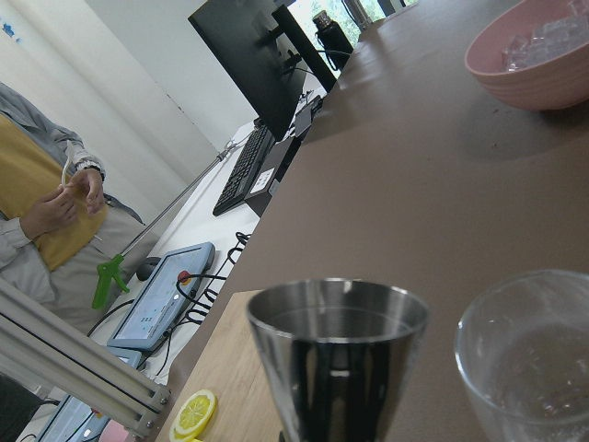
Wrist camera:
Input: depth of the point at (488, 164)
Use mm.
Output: roughly 542 mm
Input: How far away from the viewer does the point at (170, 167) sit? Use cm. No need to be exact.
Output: roughly 258 cm
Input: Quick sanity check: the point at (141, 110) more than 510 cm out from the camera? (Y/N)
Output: N
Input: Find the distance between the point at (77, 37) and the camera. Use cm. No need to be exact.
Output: roughly 214 cm
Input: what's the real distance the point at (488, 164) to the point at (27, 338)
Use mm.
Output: roughly 589 mm
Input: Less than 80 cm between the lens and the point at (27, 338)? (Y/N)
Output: Y
